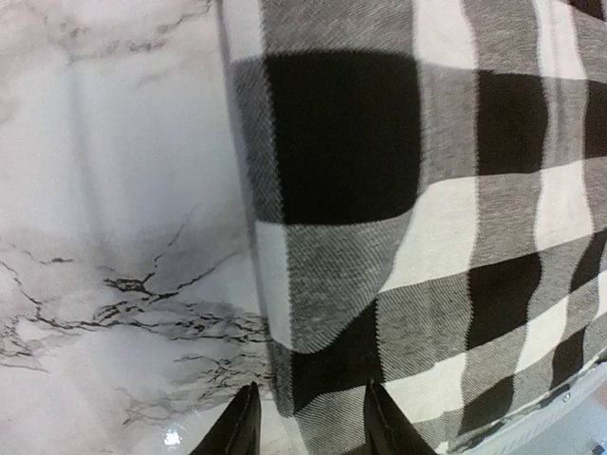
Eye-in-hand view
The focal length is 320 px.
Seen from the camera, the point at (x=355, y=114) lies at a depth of 8 cm.
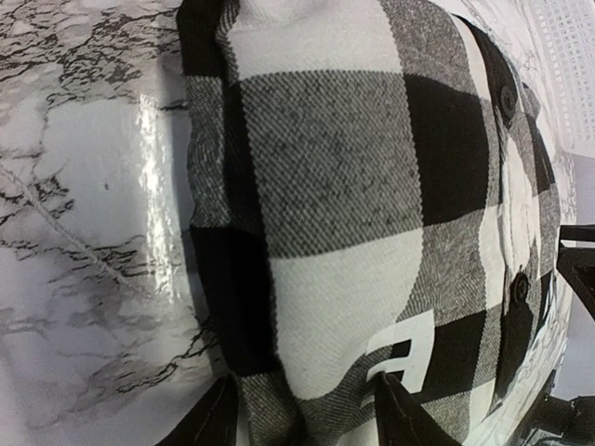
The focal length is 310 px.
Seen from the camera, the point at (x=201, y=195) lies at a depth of 7 cm.
